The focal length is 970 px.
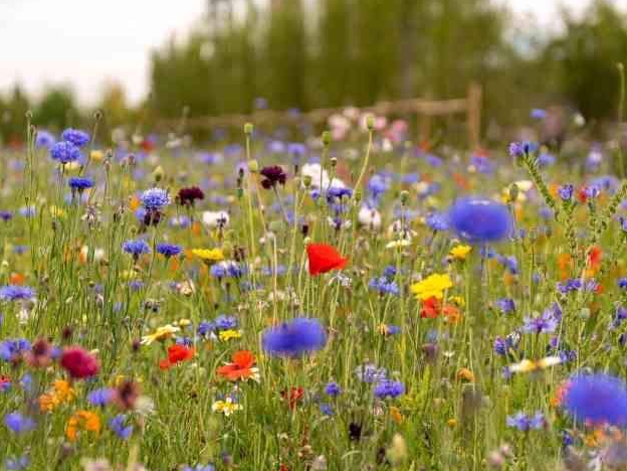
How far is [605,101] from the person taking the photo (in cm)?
1446

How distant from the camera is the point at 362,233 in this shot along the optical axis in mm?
3299

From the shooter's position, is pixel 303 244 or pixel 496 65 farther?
pixel 496 65

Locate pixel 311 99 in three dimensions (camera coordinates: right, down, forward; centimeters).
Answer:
(-2, -215, 1533)

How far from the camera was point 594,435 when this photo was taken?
186 centimetres

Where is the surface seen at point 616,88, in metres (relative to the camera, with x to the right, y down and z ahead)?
(4.49, -2.18, 14.31)

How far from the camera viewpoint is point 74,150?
2.36m

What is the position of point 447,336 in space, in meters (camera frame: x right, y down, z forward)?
(0.35, 0.26, 2.50)

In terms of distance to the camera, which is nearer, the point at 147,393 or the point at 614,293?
the point at 147,393

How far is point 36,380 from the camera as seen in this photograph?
167 centimetres

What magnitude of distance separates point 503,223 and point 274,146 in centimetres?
465

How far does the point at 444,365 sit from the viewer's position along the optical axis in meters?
2.43

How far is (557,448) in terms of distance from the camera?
1.88 meters

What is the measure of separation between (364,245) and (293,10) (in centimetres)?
1303

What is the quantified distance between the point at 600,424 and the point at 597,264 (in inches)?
70.6

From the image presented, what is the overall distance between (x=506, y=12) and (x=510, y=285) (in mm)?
12483

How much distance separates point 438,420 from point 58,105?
59.7 feet

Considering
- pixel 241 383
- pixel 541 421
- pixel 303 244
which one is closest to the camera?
pixel 541 421

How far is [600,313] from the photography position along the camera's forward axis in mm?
2836

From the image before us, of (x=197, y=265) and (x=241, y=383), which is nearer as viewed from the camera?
(x=241, y=383)

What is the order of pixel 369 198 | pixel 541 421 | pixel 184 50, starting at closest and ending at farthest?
pixel 541 421 < pixel 369 198 < pixel 184 50

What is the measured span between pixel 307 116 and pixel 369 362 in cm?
1136

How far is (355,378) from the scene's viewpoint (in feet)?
7.42
